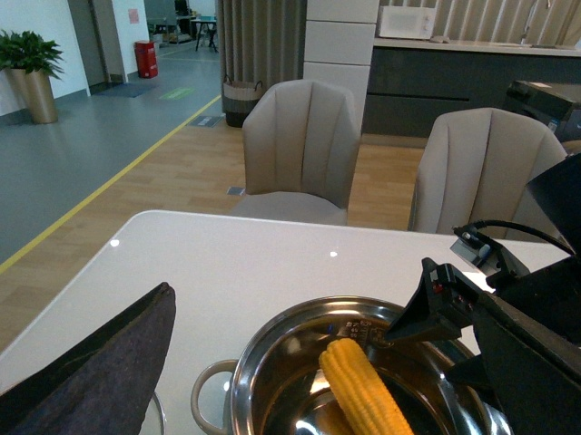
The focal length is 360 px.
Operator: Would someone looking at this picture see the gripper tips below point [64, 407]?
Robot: No.
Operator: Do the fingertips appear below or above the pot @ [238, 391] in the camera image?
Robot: In the camera image, the fingertips are above the pot @ [238, 391].
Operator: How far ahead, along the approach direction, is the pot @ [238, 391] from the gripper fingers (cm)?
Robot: 12.7 cm in the pointing direction.
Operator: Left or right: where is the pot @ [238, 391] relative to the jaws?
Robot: Hmm, left.
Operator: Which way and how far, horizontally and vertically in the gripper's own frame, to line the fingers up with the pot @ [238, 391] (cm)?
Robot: It's 5.4 cm left and 22.3 cm down in the gripper's frame.
